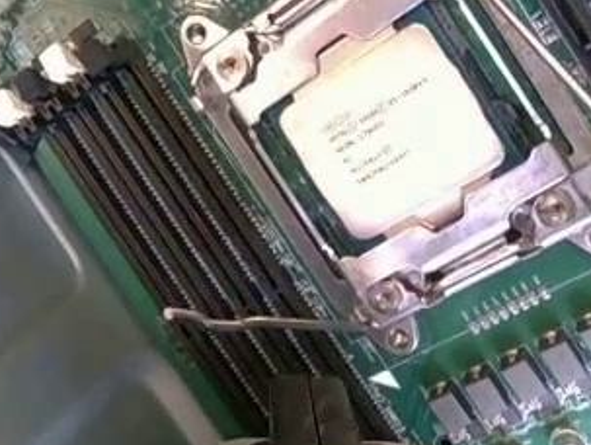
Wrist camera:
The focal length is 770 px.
**Question:** From where this photo was taken, how far away is the metal retention bracket located at (543,211)? (Unit: cm) Digits only.
**Answer:** 18.1

**Question:** Can you estimate how far the cpu located at (391,129) is from the metal retention bracket located at (543,211)? (Unit: cm) Digits only.
**Answer:** 4.0

**Question:** The cpu located at (391,129) — depth? (Unit: cm) Digits only.
**Answer:** 18.3

**Question:** does the thin socket lever located at (250,321) sit further than 50 centimetres away from the lens
(yes/no)
**Answer:** no

**Question:** how far away is the spot at (572,379) from the camera in this shot
(Unit: cm) Digits only.
**Answer:** 19.2

